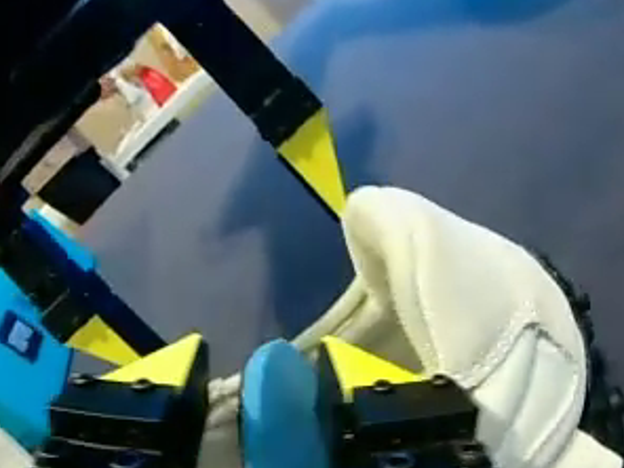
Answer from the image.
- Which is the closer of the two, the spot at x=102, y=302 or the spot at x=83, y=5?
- the spot at x=83, y=5
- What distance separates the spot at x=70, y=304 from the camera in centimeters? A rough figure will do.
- 14 cm
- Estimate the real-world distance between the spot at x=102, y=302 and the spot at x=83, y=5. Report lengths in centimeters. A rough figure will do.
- 11 cm
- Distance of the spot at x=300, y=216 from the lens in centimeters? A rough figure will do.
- 35 cm
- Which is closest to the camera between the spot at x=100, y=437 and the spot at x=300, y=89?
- the spot at x=100, y=437
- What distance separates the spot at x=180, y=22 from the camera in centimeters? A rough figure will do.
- 13 cm
